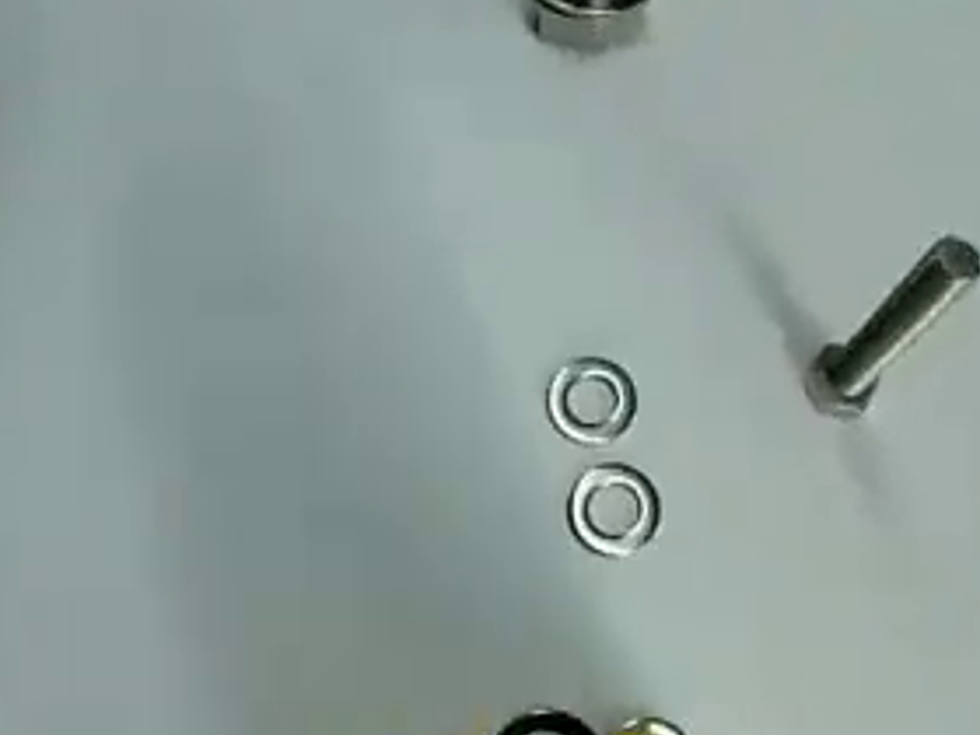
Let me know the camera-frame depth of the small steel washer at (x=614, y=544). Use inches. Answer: Looks like 6.1 inches.
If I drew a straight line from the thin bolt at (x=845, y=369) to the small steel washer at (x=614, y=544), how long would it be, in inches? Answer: That's roughly 2.5 inches.
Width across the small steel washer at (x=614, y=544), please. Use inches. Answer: That'd be about 0.7 inches.
